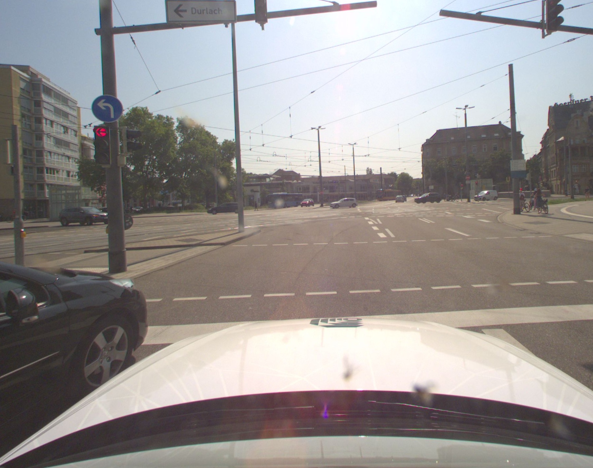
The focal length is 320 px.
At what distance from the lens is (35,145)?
183 feet

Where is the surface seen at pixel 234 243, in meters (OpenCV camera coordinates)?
(-2.16, 0.30, 11.84)

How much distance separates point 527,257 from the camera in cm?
737

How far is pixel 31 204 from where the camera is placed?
183ft

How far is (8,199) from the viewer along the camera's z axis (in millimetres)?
51910

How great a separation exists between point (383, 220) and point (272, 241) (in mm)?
10251

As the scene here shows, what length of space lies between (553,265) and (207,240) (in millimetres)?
10459

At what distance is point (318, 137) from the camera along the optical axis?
177 ft

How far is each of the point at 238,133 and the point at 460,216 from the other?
15648mm

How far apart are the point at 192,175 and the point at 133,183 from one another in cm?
1332

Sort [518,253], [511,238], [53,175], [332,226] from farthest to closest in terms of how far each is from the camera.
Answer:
1. [53,175]
2. [332,226]
3. [511,238]
4. [518,253]

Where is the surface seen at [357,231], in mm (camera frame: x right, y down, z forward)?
(2893, -130, 14804)

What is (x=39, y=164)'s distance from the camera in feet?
184

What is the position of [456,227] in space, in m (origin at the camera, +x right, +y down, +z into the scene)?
(7.75, -0.29, 14.71)

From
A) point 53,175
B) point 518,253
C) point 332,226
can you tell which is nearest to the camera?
point 518,253

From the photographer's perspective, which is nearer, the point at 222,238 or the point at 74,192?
the point at 222,238

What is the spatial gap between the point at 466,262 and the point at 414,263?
3.92 feet

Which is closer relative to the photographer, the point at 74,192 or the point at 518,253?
the point at 518,253

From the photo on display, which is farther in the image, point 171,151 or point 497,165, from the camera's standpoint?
point 497,165

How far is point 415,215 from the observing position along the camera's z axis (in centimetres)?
2251

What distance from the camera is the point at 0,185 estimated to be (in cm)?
5155

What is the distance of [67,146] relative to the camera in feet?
208

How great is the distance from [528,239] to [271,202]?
5403 centimetres
